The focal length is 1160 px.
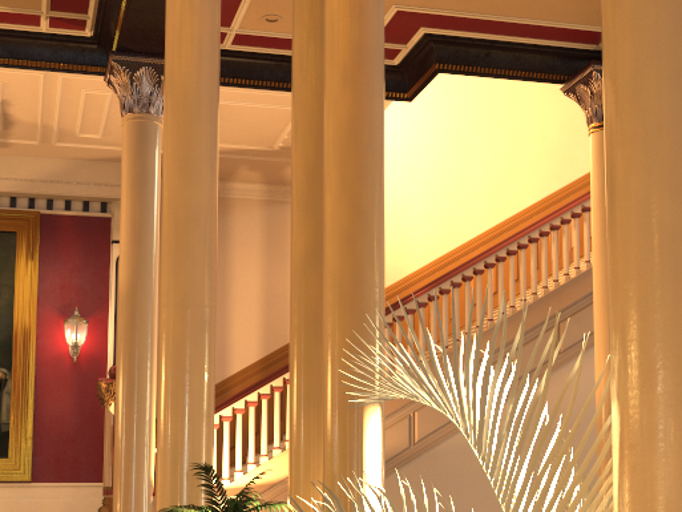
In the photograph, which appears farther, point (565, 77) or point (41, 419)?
point (41, 419)

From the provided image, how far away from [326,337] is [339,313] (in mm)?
161

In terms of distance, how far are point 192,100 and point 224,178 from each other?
8.53 m

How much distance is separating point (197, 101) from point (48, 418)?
27.1ft

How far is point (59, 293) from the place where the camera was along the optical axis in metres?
14.8

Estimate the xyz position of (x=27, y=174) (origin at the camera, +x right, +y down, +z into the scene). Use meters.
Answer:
(-3.93, -1.00, 14.64)

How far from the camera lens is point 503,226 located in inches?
667

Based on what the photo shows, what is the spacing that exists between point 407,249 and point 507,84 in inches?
118

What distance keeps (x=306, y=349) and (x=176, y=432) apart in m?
0.96

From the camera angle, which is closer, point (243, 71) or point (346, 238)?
point (346, 238)

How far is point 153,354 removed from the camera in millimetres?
10107

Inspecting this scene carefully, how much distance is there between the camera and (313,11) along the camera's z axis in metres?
7.63

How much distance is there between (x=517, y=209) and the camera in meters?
17.1

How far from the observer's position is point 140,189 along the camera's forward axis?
407 inches

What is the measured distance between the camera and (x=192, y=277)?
7.02 metres

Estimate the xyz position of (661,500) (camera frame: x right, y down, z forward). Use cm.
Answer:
(43, 32, 150)

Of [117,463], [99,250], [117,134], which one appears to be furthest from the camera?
[99,250]

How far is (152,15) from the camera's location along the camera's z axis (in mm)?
9676

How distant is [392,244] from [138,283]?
6785mm

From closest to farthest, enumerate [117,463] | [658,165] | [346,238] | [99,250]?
[658,165], [346,238], [117,463], [99,250]

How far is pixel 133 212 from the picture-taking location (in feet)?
33.7

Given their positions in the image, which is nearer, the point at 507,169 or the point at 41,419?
the point at 41,419

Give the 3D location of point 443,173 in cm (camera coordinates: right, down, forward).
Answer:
(148, -116, 1688)
